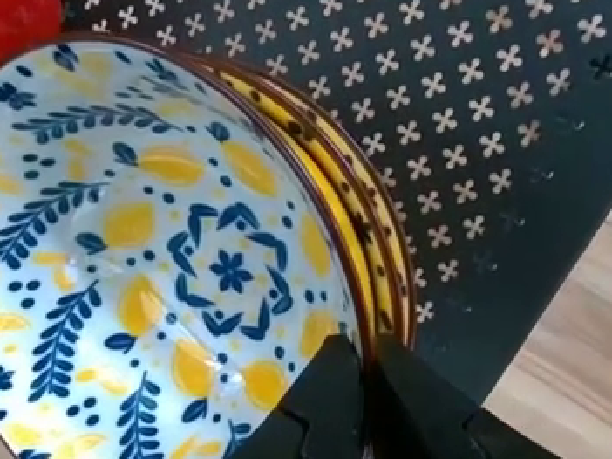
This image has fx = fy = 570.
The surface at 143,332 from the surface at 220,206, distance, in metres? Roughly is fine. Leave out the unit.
0.05

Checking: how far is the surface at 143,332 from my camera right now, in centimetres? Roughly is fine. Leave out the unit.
17

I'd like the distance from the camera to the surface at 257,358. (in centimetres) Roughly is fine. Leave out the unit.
16

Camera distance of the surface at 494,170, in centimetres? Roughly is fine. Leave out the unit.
17

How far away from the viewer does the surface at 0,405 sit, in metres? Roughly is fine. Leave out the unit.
0.15

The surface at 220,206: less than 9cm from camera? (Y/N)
N

